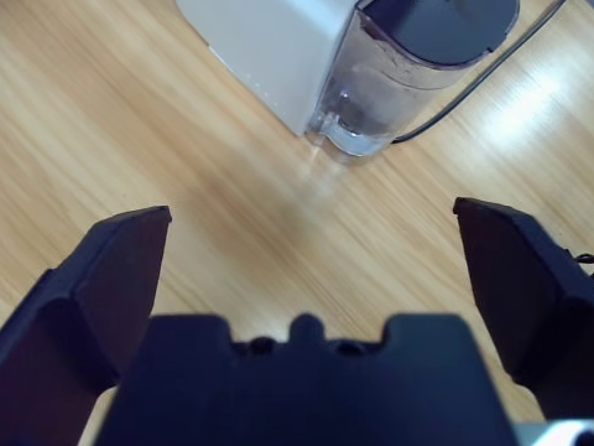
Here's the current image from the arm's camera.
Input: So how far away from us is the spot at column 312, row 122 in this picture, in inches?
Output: The spot at column 312, row 122 sits about 13.0 inches away.
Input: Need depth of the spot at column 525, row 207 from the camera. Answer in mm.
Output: 385 millimetres, roughly.
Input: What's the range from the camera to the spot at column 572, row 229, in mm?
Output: Its depth is about 389 millimetres.
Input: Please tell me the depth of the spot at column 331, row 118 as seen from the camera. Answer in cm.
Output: About 30.5 centimetres.
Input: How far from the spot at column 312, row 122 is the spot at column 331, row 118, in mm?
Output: Looks like 29 millimetres.
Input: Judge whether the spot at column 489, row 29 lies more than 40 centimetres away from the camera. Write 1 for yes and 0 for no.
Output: 0
